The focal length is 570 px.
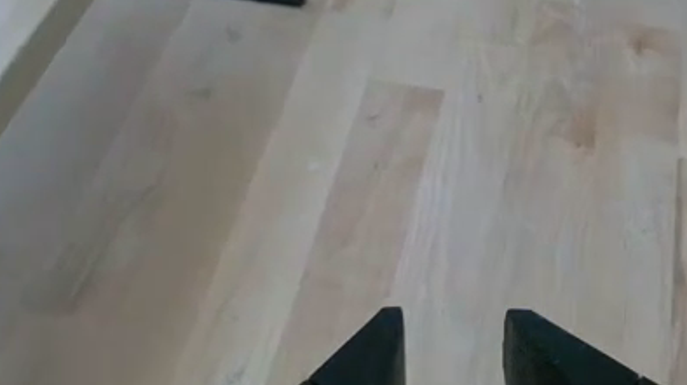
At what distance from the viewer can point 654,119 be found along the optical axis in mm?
318

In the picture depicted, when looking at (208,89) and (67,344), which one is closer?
(67,344)

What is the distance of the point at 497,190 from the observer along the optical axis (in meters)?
0.308

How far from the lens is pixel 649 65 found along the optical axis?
0.338m

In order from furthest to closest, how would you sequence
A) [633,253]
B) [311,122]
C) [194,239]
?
[311,122] > [194,239] > [633,253]

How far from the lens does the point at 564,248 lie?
286 millimetres

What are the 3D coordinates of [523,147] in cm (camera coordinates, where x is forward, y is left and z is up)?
(32.0, -10.4, 2.6)

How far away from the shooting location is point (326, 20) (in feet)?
1.270

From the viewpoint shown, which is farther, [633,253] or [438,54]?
[438,54]

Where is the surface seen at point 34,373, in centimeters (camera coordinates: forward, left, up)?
(28.9, 15.3, -9.0)

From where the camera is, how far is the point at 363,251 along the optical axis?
300 millimetres

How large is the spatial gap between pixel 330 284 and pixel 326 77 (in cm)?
13.8

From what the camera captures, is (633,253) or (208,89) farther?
(208,89)

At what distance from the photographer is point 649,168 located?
30.3cm

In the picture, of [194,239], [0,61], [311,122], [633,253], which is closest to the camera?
[0,61]

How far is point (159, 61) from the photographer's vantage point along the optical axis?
0.385 meters

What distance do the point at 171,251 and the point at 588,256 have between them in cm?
22.2

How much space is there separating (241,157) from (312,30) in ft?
0.344

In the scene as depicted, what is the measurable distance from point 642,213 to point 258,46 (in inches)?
10.12

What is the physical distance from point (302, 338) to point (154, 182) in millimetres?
132

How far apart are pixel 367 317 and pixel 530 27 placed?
8.63 inches

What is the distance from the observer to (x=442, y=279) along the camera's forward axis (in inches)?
11.26

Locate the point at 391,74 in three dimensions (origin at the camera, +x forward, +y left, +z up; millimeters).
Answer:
(357, -31, 74)
